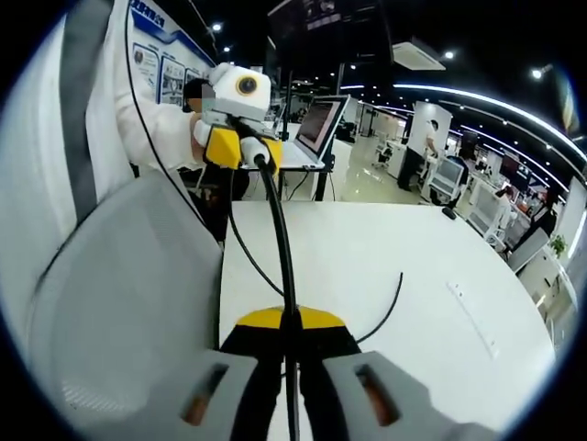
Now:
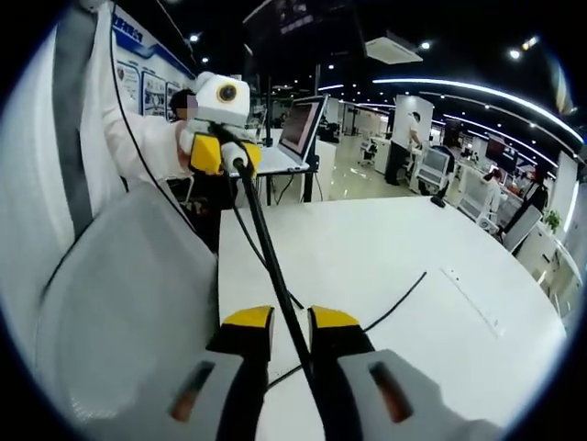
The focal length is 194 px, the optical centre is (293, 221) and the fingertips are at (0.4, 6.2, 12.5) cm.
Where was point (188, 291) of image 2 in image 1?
[191, 282]
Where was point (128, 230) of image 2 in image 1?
[134, 217]
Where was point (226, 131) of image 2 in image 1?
[244, 125]
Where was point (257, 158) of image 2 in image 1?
[278, 156]
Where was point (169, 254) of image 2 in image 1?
[174, 243]
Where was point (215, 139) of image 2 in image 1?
[233, 132]
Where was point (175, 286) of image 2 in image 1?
[178, 275]
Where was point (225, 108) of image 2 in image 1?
[244, 101]
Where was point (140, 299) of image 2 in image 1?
[141, 288]
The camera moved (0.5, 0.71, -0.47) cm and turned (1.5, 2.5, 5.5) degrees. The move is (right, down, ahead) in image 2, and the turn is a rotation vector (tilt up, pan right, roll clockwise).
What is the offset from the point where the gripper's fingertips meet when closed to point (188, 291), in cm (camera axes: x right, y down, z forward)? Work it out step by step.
Same point in image 1: (191, 282)
Lens distortion: too large to triangulate
Depth ≈ 29.0 cm
Right of the camera ≈ -18.6 cm
Down from the camera ≈ 12.4 cm
Offset = (right, down, depth) − fingertips = (-18.6, 12.4, 29.0) − (0.4, 6.2, 12.5) = (-19.0, 6.2, 16.5) cm
Between the fingers? no
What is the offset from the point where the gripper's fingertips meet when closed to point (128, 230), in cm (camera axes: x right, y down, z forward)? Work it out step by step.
Same point in image 1: (134, 217)
Lens distortion: too large to triangulate
Depth ≈ 20.6 cm
Right of the camera ≈ -24.1 cm
Down from the camera ≈ 1.2 cm
Offset = (right, down, depth) − fingertips = (-24.1, 1.2, 20.6) − (0.4, 6.2, 12.5) = (-24.5, -5.0, 8.1) cm
Between the fingers? no
